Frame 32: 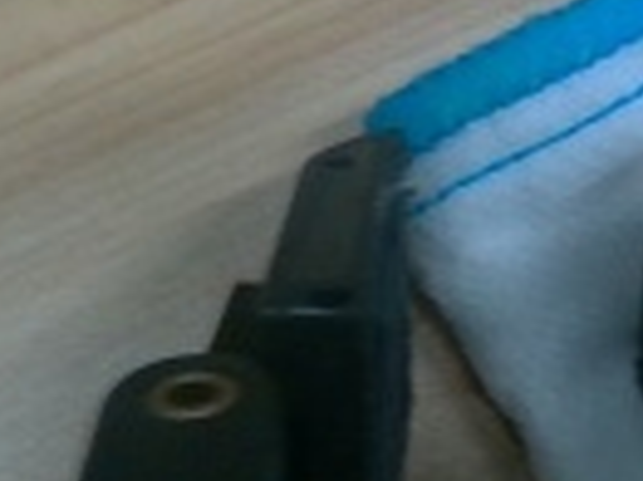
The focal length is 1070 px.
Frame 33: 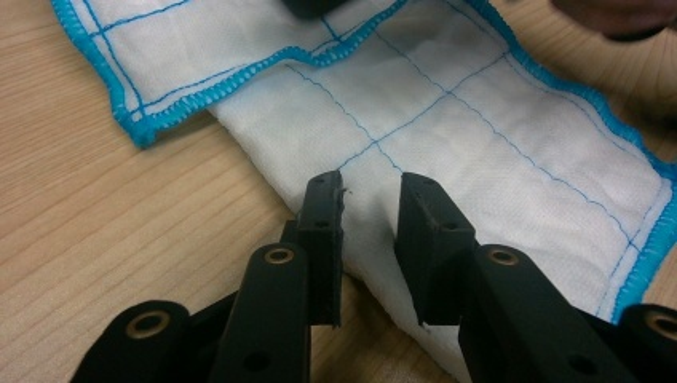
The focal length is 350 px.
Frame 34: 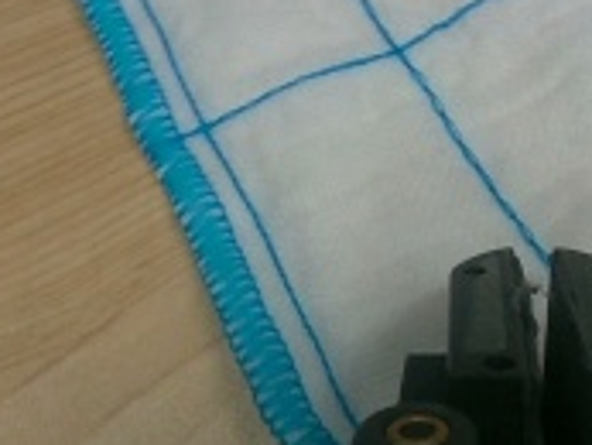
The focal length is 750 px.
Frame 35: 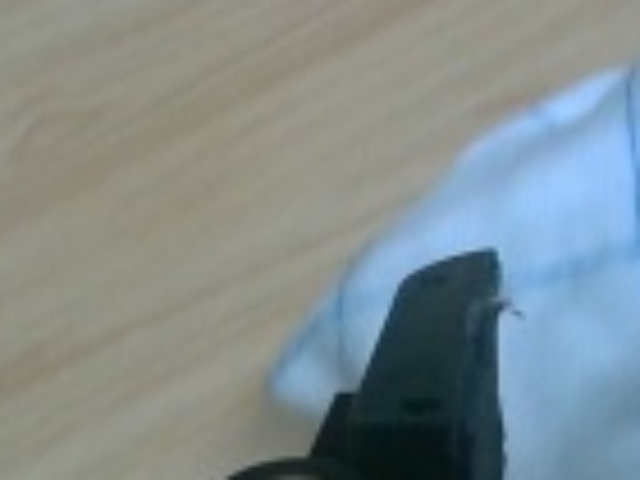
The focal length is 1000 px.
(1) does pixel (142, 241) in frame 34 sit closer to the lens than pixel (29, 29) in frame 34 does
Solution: yes
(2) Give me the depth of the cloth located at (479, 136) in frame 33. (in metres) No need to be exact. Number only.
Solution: 0.14
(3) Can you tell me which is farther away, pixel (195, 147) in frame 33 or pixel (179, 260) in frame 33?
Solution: pixel (195, 147) in frame 33
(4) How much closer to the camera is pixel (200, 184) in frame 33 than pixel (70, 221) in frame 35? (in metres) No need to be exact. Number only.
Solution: 0.11
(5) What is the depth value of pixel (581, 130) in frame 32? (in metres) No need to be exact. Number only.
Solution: 0.10
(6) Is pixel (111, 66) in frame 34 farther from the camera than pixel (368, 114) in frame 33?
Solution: yes
